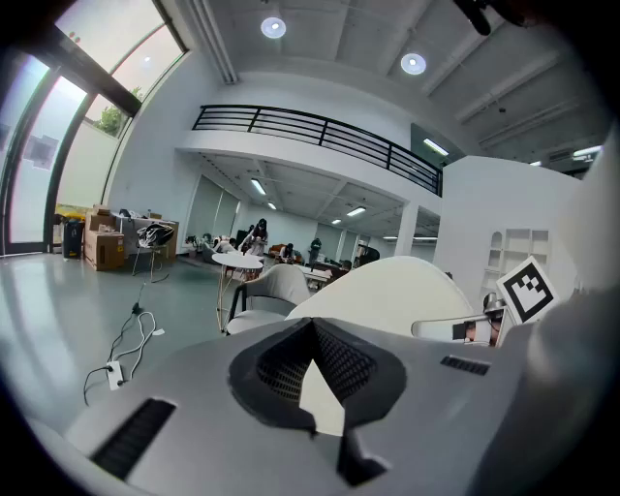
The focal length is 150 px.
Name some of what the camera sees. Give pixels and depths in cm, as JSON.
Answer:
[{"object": "cushion", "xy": [387, 294], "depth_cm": 22.3}]

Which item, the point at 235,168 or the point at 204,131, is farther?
the point at 235,168

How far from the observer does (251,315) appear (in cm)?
87.2

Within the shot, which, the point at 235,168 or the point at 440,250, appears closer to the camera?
the point at 440,250

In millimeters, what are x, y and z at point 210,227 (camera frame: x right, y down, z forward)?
(-3678, -747, 4784)

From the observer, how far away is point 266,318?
35.15 inches

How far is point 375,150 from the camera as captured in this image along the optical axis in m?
2.64

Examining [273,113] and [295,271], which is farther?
[273,113]

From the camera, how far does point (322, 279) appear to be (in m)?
2.55

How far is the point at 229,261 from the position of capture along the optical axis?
1222 millimetres

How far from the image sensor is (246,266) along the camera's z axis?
1185mm

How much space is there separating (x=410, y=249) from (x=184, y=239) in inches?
226.78

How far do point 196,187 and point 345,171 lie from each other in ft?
13.24

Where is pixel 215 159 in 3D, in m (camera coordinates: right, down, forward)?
(-2.574, -2.399, 3.221)

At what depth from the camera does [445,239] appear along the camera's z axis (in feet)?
8.12

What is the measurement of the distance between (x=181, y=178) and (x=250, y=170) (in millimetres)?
1848

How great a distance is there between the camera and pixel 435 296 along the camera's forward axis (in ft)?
0.59

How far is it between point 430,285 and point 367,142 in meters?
3.52
